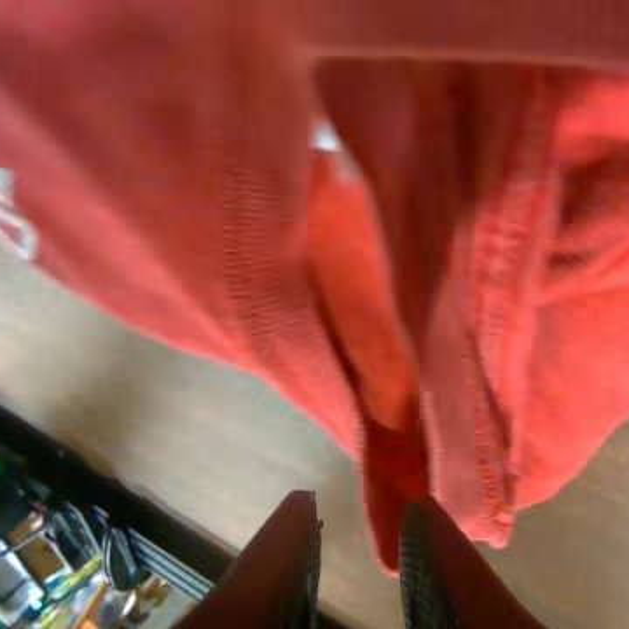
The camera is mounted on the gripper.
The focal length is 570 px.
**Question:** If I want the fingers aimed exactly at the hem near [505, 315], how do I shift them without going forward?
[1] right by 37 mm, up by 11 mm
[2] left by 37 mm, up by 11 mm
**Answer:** 1

